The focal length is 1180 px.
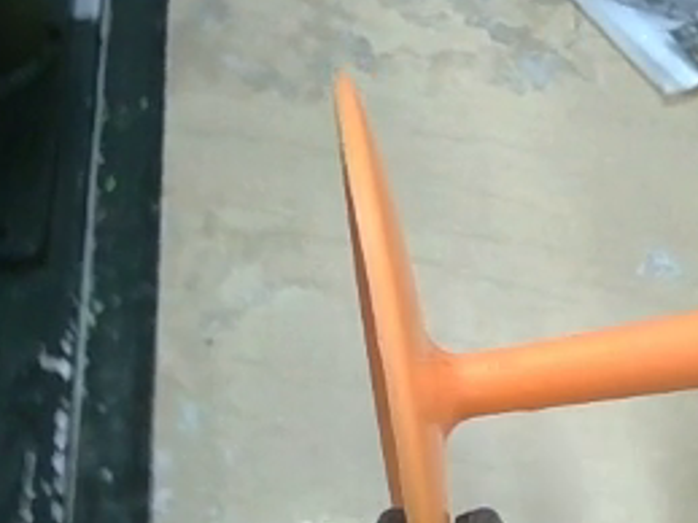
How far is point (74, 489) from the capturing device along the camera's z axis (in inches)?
13.95

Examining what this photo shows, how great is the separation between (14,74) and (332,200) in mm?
121

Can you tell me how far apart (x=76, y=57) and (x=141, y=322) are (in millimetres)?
134

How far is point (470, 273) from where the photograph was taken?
1.379 ft

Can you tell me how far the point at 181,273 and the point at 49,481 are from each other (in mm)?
90

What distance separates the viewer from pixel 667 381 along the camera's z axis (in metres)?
0.136

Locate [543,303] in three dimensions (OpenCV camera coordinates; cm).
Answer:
(6.9, 1.5, 41.3)

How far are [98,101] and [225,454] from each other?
6.45 inches

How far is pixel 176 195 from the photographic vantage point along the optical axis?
17.19 inches

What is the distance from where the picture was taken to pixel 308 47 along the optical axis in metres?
0.493

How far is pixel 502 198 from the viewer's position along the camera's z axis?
44.5 cm

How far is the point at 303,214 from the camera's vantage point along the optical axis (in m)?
0.434

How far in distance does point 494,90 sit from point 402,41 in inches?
1.76

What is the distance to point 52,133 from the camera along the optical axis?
44.1 cm

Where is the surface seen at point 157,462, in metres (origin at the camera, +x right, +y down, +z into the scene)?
(-0.058, 0.062, 0.363)

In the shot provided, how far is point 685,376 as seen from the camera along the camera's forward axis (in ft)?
0.446

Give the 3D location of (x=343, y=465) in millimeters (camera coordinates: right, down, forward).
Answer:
(-1, 64, 366)
